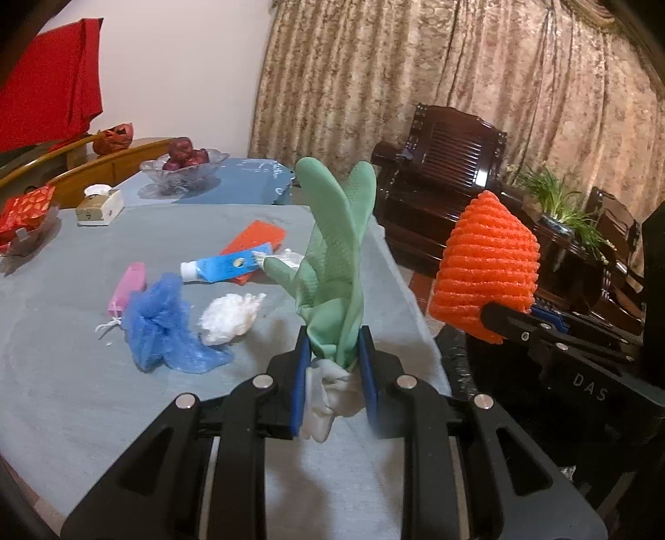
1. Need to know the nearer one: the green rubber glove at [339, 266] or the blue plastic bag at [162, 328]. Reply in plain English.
Weighing the green rubber glove at [339, 266] against the blue plastic bag at [162, 328] for camera distance, the nearer is the green rubber glove.
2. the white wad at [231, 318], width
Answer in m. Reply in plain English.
The white wad at [231, 318] is approximately 0.046 m in width.
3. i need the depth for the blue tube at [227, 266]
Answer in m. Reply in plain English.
The z-distance from the camera to the blue tube at [227, 266] is 0.339 m.
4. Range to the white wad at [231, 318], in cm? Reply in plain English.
The depth of the white wad at [231, 318] is 24.1 cm.
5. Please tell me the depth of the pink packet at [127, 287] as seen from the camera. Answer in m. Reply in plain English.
The z-distance from the camera to the pink packet at [127, 287] is 0.243 m.
